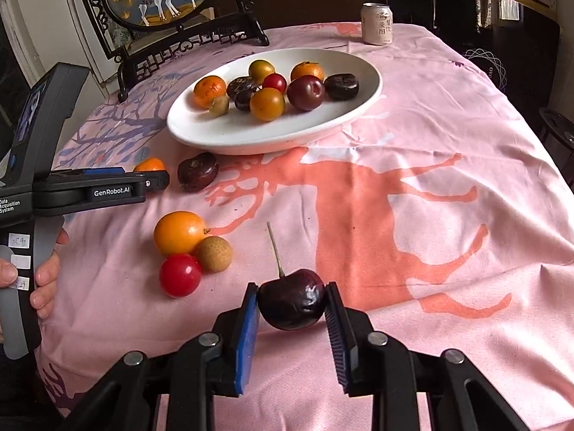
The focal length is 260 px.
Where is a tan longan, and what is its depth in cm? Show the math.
Location: (214, 254)
Edge pixels: (205, 238), (224, 270)
Apparent size = √((224 - 205)² + (270 - 238)²) = 37 px
Physical size ≈ 2.5 cm
Depth = focal length × physical size / apparent size = 260 × 2.5 / 37 = 17.6 cm
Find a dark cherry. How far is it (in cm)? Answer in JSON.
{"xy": [292, 299], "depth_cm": 10.5}
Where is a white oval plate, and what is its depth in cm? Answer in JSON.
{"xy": [339, 118], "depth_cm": 19.9}
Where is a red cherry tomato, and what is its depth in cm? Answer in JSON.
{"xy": [180, 274], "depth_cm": 15.2}
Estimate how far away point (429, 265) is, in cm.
15.0
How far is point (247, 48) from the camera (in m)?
0.486
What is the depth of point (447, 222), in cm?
16.4
